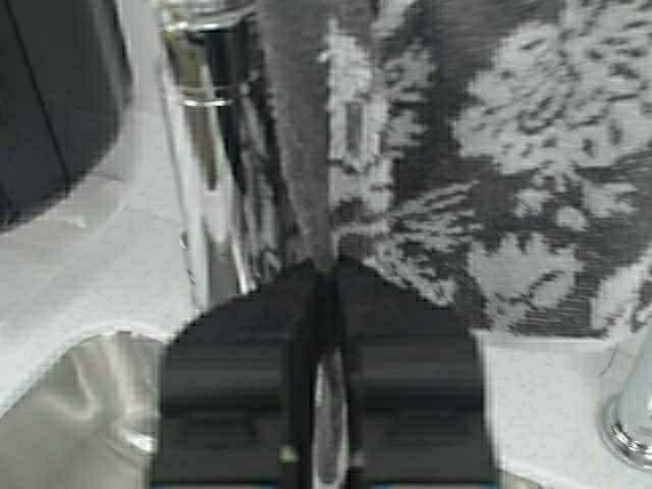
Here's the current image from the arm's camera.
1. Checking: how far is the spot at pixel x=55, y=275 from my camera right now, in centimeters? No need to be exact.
43 cm
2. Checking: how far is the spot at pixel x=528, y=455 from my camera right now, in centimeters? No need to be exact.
34 cm
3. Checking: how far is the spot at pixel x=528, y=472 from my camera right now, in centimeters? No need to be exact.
33 cm
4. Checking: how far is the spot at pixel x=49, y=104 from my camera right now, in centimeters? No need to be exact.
36 cm
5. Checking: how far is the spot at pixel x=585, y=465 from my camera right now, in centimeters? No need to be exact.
33 cm
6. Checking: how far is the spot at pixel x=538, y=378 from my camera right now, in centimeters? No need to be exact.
37 cm
